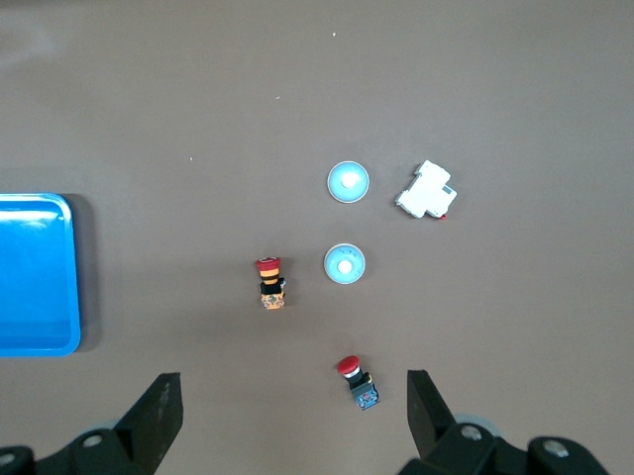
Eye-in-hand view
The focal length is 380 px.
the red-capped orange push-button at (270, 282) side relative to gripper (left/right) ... Left
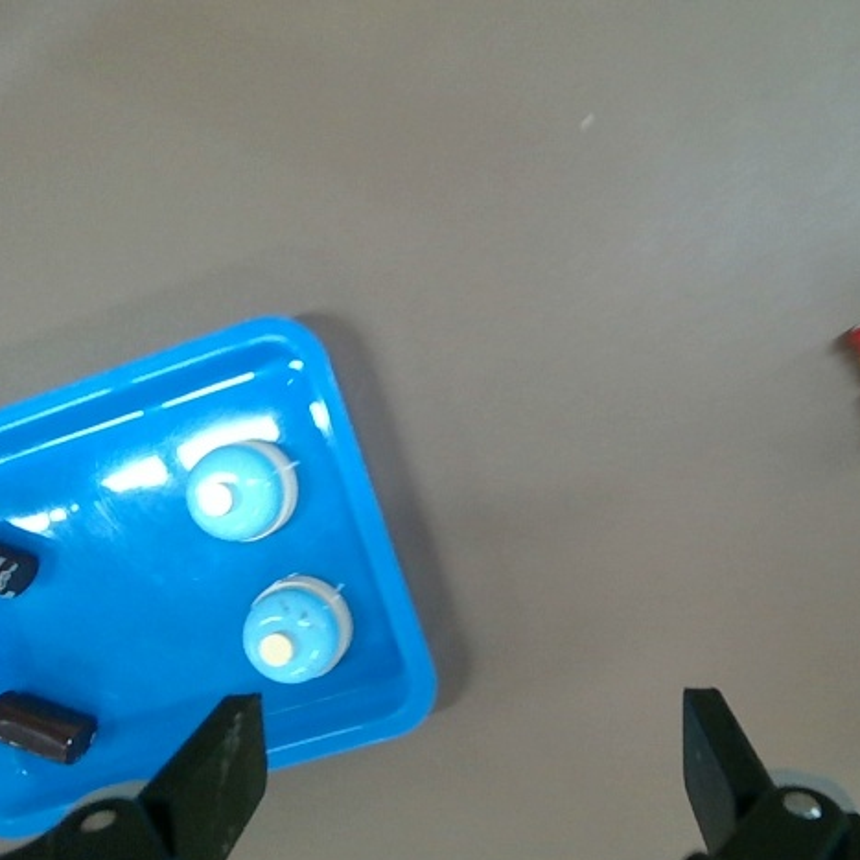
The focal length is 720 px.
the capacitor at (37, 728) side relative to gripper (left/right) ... Left
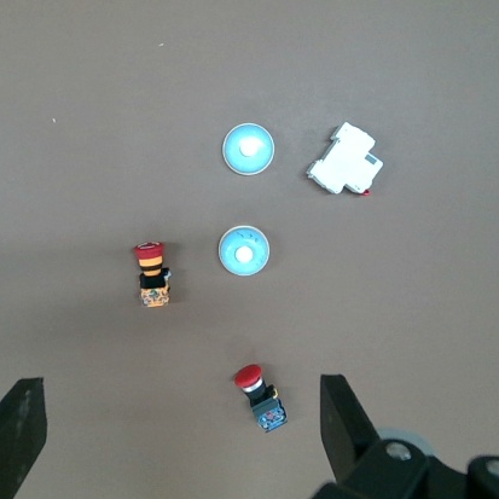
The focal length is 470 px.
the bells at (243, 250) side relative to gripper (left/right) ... Right
